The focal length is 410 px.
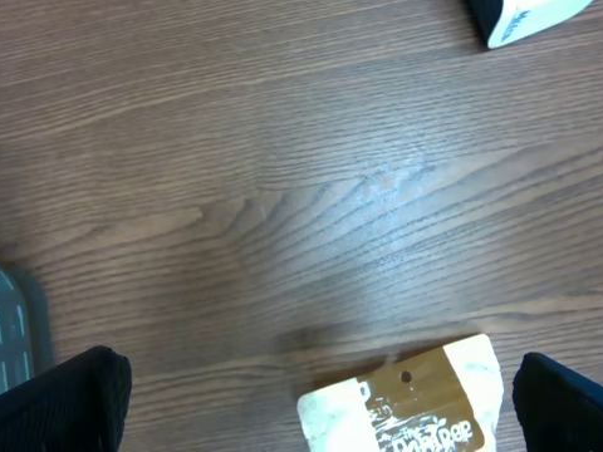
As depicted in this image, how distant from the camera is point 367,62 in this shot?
324 mm

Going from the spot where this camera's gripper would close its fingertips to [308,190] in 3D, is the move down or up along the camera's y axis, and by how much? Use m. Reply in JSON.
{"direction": "up", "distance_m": 0.062}

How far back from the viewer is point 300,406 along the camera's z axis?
0.885 feet

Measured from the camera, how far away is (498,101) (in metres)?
0.32

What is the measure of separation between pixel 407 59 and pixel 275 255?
0.19 m

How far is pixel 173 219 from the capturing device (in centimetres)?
32.5

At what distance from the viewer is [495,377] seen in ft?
0.97

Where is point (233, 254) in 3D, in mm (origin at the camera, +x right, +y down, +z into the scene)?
(-53, 22, 322)

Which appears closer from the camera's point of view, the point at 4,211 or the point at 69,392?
the point at 69,392

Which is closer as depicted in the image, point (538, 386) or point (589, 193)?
point (538, 386)

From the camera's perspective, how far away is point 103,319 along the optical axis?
12.74 inches

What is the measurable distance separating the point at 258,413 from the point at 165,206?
6.97 inches

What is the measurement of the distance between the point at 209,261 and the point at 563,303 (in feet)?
0.92

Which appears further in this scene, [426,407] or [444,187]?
[444,187]

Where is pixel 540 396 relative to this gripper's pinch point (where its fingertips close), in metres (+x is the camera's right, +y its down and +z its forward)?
(0.047, 0.002, -0.012)

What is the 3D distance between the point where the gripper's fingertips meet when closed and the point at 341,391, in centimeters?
19.2

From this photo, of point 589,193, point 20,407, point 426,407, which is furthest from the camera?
point 589,193

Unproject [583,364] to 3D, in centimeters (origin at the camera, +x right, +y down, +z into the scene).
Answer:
(22.2, 10.9, 30.9)

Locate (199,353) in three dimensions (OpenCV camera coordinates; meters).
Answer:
(-0.079, 0.099, 0.320)

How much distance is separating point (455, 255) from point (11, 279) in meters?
0.32

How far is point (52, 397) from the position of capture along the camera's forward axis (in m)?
0.07

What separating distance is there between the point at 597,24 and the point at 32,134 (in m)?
0.46

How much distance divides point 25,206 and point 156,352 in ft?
0.51

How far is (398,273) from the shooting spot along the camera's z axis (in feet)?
1.04

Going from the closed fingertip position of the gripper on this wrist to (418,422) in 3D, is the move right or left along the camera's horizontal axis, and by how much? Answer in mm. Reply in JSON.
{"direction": "right", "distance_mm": 74}

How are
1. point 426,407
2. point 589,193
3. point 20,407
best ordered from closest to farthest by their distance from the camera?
point 20,407 → point 426,407 → point 589,193

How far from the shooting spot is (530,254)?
31.4cm
